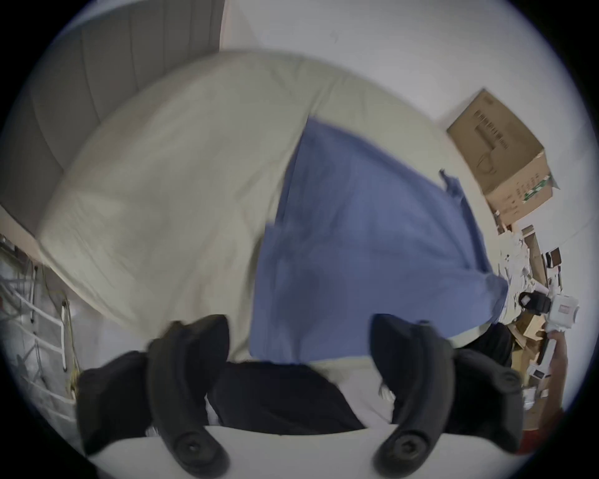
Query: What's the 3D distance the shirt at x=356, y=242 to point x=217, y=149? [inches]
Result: 8.5 inches.
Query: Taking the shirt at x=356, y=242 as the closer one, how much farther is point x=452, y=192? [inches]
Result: 5.4 inches.
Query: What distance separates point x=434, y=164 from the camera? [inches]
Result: 14.5 inches.
